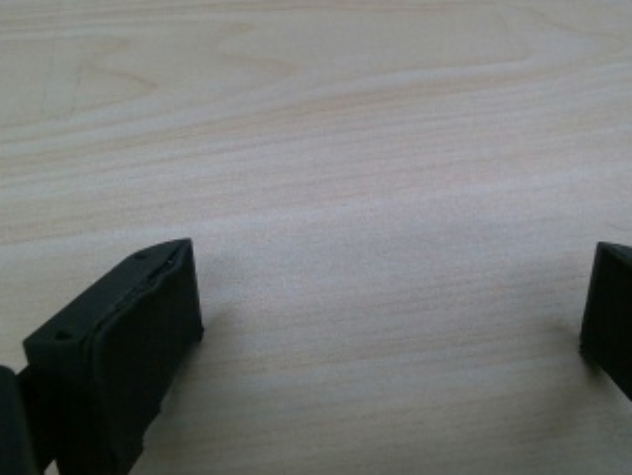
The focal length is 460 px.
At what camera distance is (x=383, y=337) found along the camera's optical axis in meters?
0.100

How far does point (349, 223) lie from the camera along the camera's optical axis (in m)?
0.114

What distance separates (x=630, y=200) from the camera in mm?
111

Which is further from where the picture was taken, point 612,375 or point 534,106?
point 534,106

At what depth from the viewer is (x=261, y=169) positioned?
0.124 m

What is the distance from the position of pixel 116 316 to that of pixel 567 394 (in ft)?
0.284

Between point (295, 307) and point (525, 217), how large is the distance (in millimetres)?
61

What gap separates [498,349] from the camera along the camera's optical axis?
0.096 metres

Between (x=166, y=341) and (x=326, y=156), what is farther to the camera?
(x=326, y=156)

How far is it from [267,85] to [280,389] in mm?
89

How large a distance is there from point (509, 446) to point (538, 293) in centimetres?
3.5

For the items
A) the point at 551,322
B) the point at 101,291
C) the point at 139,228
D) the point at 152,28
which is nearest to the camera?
the point at 101,291

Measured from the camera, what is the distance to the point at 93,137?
0.134 meters

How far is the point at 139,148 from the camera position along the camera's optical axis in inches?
5.15

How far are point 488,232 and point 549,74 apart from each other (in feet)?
0.198

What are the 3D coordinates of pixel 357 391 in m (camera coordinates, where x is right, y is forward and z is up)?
(0.009, 0.095, -0.032)

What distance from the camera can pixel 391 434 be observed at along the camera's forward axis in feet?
0.296

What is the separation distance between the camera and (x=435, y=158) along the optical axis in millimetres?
121

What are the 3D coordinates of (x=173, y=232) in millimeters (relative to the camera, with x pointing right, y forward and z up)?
(-35, 117, 1)

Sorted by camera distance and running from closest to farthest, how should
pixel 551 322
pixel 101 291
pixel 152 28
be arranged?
pixel 101 291 < pixel 551 322 < pixel 152 28

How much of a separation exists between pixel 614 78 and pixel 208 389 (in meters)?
0.141

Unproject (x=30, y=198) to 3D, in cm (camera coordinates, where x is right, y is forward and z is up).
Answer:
(-7.5, 12.5, 1.0)
